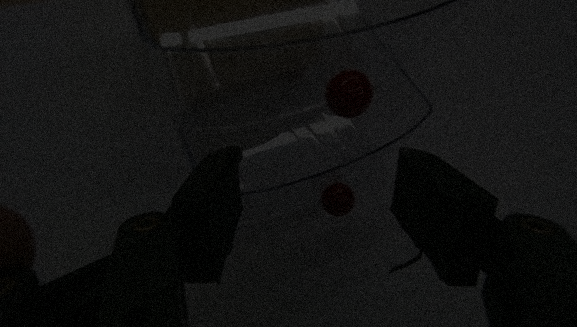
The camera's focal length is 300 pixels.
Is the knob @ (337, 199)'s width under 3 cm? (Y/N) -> Y.
